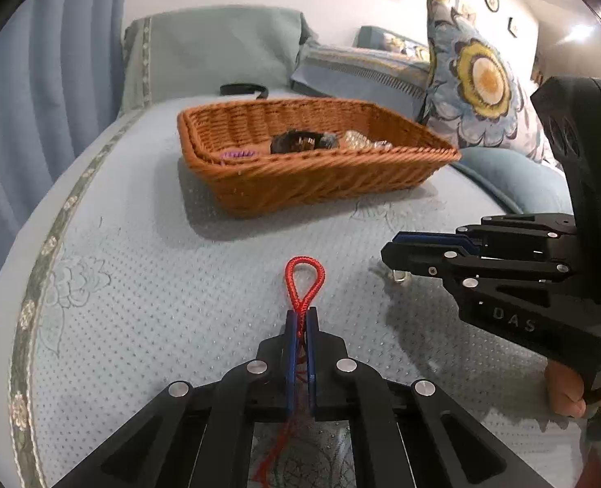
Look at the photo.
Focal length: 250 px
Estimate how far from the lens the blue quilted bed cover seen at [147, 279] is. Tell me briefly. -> Roughly 14.8 cm.
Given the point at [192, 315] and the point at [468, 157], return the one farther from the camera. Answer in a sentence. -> That would be the point at [468, 157].
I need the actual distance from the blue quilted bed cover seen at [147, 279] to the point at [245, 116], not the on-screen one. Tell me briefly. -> Around 23.0 cm, point to point.
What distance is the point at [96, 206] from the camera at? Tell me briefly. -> Depth: 20.9 cm.
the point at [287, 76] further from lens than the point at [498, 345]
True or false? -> True.
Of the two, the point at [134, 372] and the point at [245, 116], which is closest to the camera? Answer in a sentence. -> I'd say the point at [134, 372].
